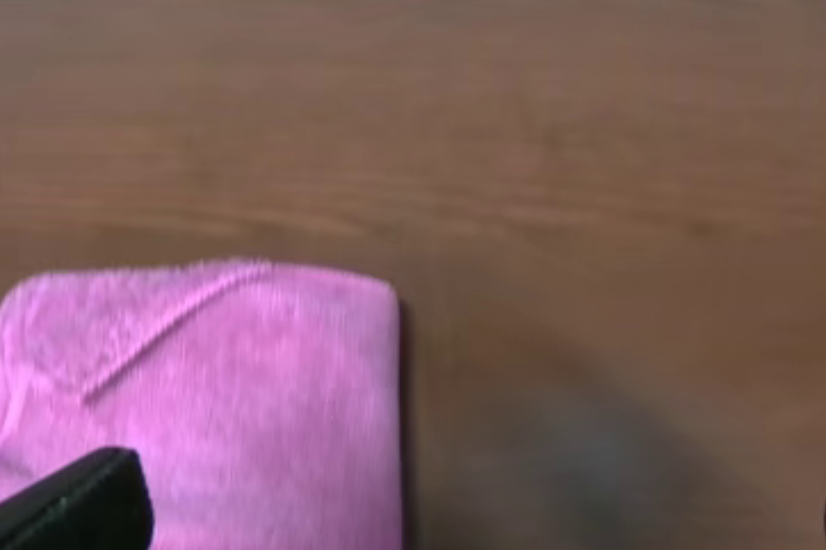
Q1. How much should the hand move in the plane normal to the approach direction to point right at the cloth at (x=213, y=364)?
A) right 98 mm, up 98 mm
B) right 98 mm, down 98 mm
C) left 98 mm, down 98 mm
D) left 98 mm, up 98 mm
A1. C

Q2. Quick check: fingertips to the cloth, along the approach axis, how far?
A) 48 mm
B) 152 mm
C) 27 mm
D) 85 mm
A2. B

